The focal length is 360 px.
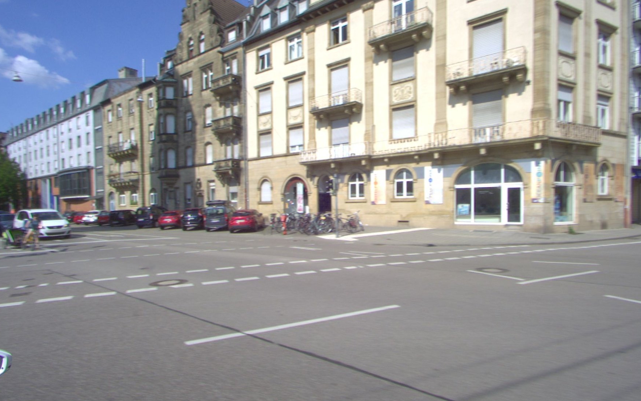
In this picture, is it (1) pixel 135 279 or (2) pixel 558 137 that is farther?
(2) pixel 558 137

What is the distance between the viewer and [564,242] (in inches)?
617

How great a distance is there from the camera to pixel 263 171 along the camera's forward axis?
31.2m

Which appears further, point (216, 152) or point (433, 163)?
point (216, 152)

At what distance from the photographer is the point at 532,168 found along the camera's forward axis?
18.4 meters

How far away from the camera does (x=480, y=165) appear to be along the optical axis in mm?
20176

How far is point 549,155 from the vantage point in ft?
59.8

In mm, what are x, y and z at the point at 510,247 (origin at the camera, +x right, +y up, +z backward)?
(7700, -1831, -14241)

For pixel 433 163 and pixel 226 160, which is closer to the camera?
pixel 433 163

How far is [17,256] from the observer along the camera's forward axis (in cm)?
1372

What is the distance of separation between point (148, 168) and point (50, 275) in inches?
1491

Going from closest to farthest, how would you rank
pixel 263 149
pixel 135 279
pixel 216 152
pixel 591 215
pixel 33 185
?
pixel 135 279, pixel 591 215, pixel 263 149, pixel 216 152, pixel 33 185

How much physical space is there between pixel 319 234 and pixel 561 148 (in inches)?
541

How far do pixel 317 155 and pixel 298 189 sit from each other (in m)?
3.91

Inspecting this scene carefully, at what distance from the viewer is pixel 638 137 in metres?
23.0

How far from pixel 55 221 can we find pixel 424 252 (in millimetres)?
20463

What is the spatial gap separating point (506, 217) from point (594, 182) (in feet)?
19.1

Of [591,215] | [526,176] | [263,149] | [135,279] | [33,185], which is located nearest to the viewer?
[135,279]

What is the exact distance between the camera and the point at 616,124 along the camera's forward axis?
21.3 metres

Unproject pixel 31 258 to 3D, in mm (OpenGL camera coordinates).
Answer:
(-10322, -1986, -13024)

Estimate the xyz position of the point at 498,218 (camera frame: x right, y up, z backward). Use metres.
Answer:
(9.97, -0.95, -19.80)

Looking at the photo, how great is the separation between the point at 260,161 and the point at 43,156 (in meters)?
60.2

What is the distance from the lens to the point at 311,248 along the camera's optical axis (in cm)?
1459
